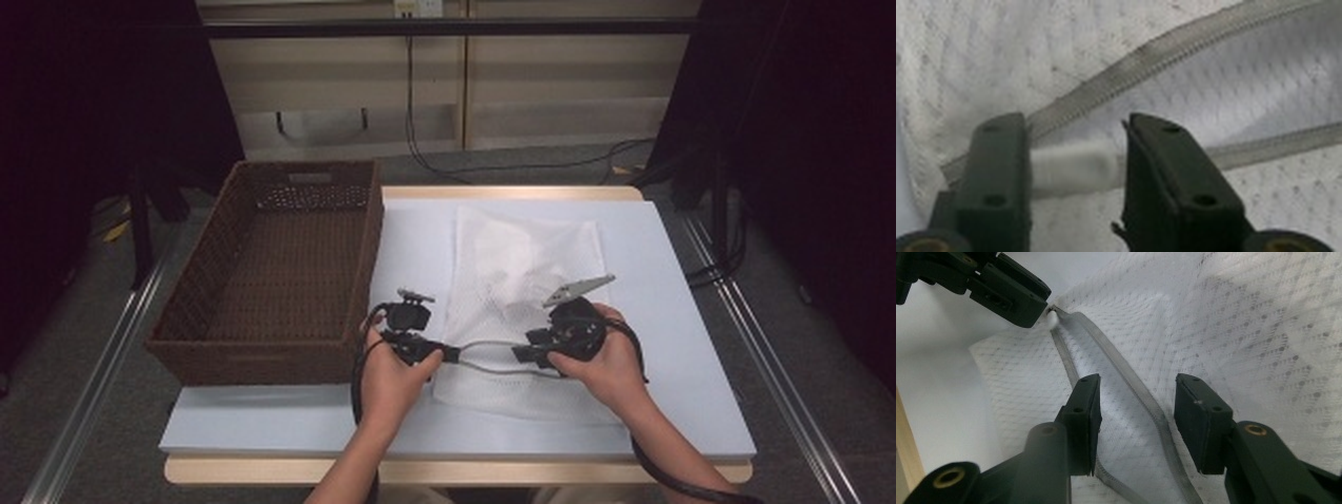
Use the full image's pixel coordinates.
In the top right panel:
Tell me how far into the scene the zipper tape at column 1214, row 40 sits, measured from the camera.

It's 14.7 cm away.

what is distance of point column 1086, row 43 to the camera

It's about 12.6 cm away.

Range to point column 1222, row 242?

Around 7.7 cm.

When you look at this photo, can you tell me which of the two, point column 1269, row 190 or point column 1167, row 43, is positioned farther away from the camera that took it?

Point column 1269, row 190 is further away.

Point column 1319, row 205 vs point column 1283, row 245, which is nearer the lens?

That would be point column 1283, row 245.

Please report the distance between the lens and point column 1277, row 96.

It's 17.6 cm away.

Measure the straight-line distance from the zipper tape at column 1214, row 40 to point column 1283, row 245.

Straight line: 8.1 cm.

